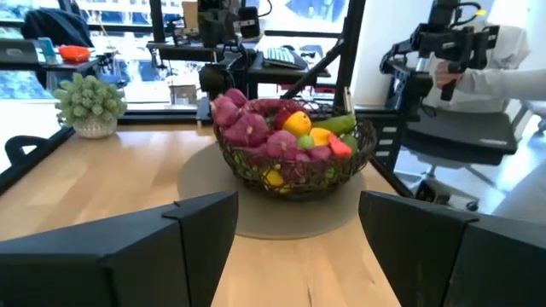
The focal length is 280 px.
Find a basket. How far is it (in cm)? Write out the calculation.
Pixel: (313, 178)
Edge pixels: (227, 163), (369, 159)
Apparent size = √((369 - 227)² + (163 - 159)²) = 142 px
Real size ≈ 25.0 cm
Depth = focal length · real size / apparent size = 280 · 25.0 / 142 = 49.3 cm
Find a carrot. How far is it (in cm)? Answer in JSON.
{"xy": [342, 150], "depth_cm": 45.8}
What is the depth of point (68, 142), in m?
0.672
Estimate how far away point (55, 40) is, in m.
2.355
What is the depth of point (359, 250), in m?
0.388
